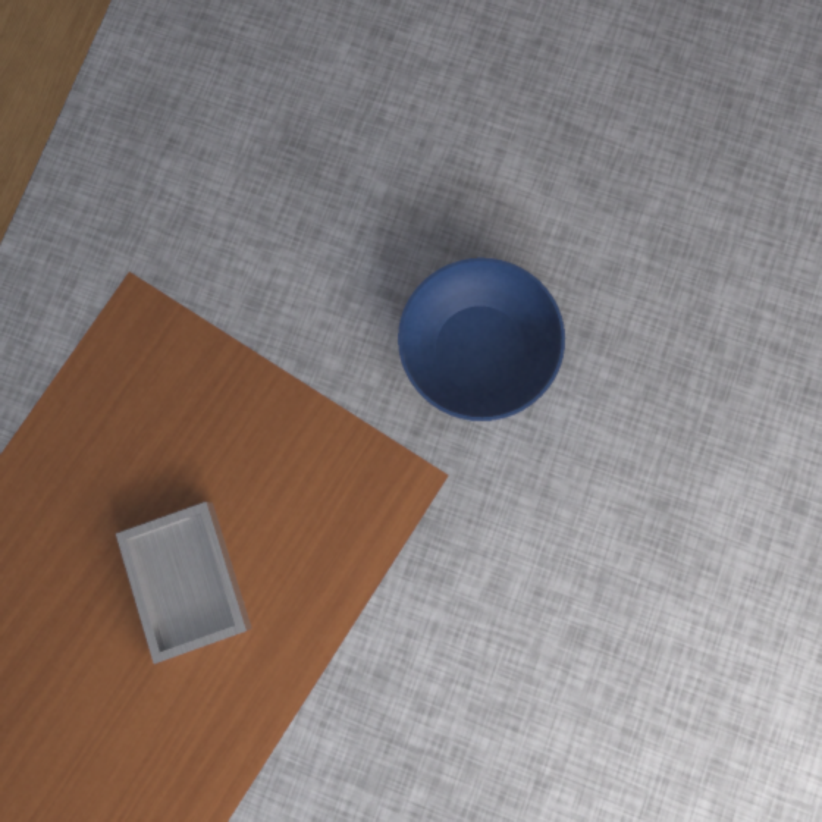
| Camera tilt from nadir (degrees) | 9 |
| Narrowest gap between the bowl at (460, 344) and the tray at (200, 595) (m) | 0.14 |
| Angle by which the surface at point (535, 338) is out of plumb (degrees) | 53 |
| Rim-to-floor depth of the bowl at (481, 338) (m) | 0.03 |
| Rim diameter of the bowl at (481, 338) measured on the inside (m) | 0.10 |
